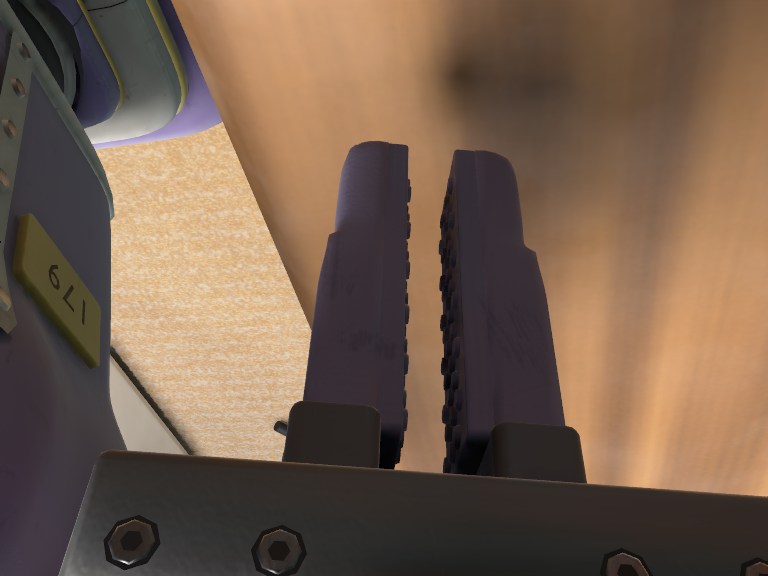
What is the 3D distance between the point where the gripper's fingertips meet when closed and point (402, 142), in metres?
0.04

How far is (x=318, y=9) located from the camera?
14.2 cm

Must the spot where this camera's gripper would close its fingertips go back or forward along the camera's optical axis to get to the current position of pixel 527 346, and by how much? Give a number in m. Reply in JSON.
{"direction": "back", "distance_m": 0.034}

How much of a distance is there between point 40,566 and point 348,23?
0.19 metres

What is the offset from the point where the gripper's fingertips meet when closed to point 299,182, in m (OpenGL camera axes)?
(-0.028, 0.007, -0.047)

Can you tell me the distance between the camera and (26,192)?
1.042ft

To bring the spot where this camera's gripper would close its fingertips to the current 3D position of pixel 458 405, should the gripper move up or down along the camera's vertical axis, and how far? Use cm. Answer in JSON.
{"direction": "down", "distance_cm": 3.4}

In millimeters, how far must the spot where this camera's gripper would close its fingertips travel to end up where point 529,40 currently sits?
41

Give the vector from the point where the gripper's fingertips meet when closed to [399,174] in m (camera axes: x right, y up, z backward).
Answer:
(-0.005, 0.000, 0.012)

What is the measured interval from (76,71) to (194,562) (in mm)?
452

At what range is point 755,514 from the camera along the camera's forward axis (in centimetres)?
7.1

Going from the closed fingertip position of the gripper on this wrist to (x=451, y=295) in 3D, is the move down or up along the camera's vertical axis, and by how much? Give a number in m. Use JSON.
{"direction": "down", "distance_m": 0.020}

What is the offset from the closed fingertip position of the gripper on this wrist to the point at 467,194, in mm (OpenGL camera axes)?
(6, -4, 14)

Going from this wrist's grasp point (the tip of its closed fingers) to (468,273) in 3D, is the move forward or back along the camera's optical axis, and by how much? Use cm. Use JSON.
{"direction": "back", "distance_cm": 2.5}

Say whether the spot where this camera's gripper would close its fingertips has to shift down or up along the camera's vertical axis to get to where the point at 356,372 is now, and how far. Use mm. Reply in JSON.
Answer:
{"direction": "down", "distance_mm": 29}

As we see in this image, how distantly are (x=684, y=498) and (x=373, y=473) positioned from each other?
31 millimetres

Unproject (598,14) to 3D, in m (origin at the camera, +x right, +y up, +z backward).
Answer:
(0.041, 0.053, -0.140)

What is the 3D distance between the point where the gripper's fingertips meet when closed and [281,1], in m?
0.05

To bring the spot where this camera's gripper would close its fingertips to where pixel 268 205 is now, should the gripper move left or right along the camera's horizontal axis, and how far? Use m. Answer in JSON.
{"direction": "left", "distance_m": 0.037}

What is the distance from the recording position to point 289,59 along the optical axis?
0.15 metres
